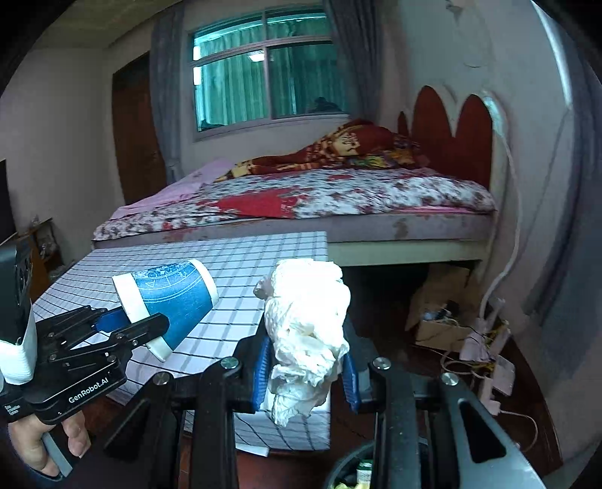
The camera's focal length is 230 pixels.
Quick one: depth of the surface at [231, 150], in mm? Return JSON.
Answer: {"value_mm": 1984}
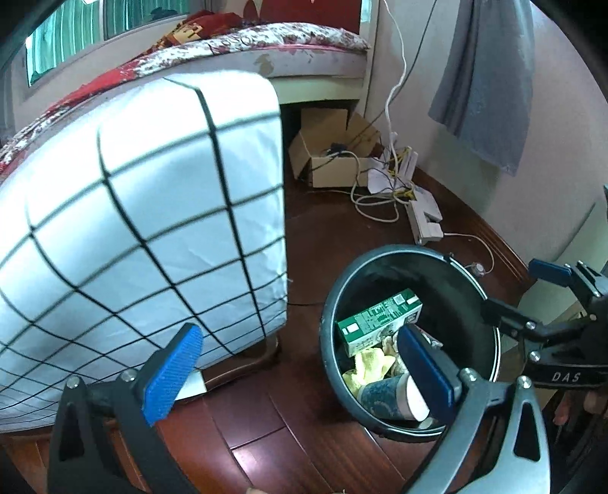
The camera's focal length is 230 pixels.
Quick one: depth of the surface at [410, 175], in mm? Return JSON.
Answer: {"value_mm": 685}
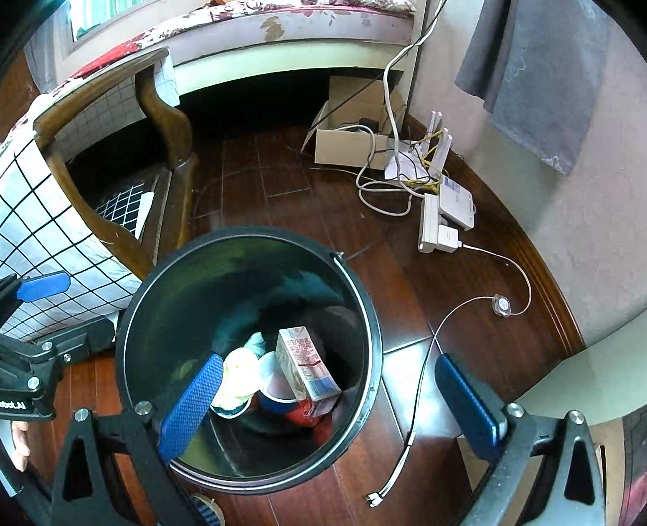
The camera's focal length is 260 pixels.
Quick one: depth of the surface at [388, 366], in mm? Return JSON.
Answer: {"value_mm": 397}
